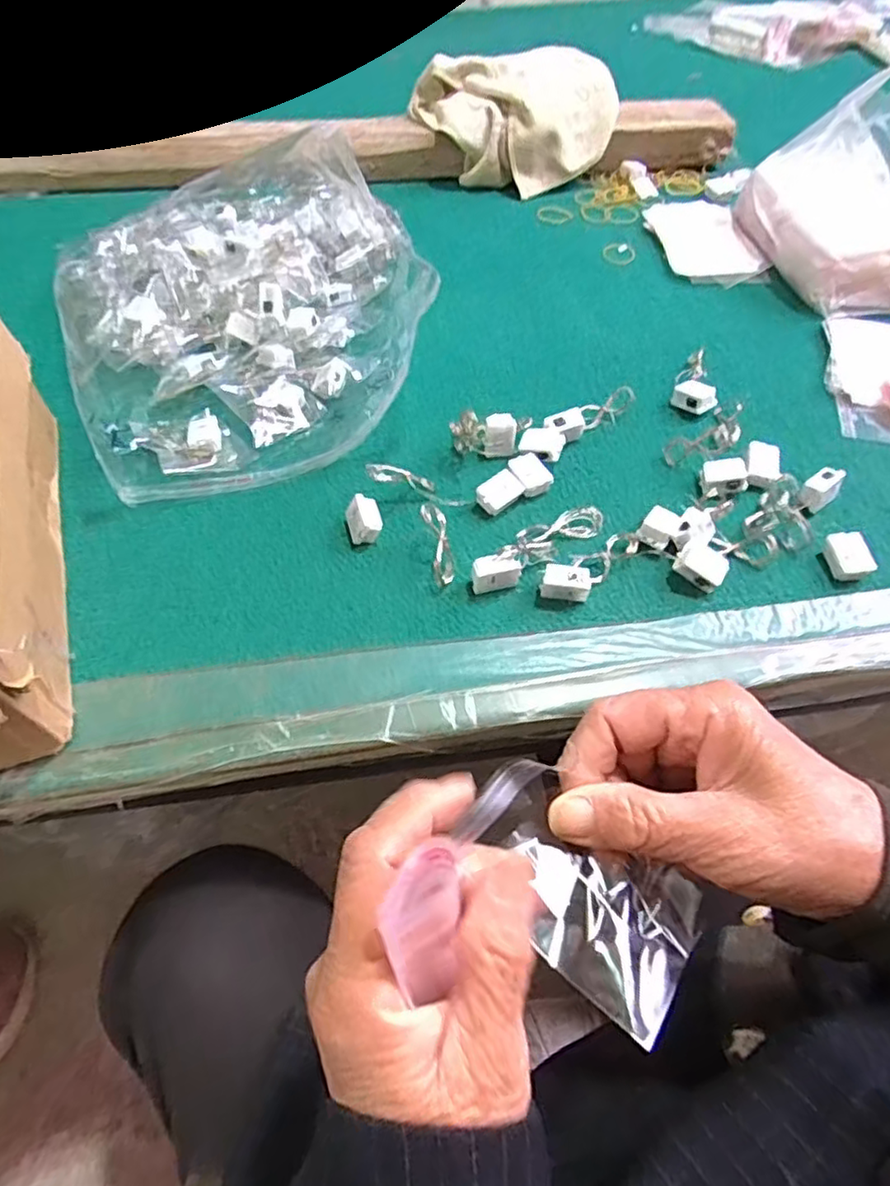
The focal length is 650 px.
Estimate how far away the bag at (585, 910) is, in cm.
21.7
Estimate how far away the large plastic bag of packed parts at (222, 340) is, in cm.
51.0
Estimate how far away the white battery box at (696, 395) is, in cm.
47.2
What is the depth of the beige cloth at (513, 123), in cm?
67.5
